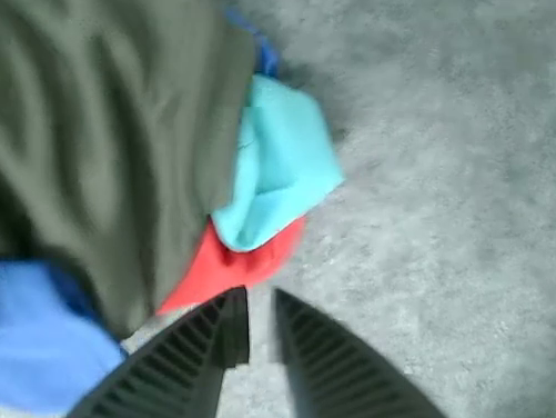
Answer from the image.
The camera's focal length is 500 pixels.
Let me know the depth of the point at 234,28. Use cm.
17.8cm.

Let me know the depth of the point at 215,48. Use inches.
6.7in.

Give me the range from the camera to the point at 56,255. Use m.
0.161m.

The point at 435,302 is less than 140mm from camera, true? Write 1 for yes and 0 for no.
0

